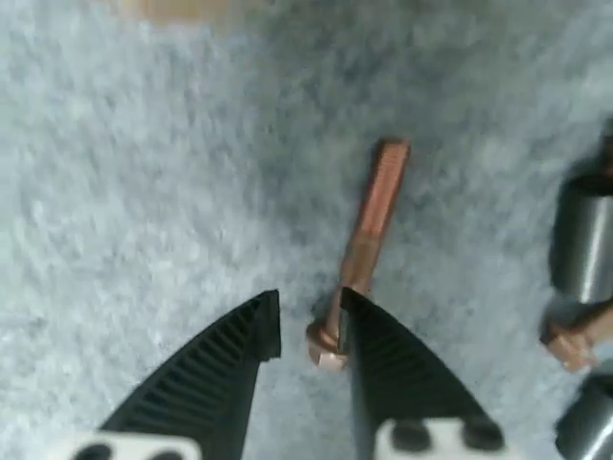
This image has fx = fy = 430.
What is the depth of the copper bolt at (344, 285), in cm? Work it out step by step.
True size ~ 7.5 cm
Opposite edges: (320, 364), (391, 140)
Size in the image = sqrt((391 - 320)**2 + (364 - 140)**2) = 235 px
Distance = focal length * true size / size in the image = 430 * 7.5 / 235 = 13.7 cm
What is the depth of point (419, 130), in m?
0.13
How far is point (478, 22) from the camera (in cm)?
11.6
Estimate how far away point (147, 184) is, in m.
0.13
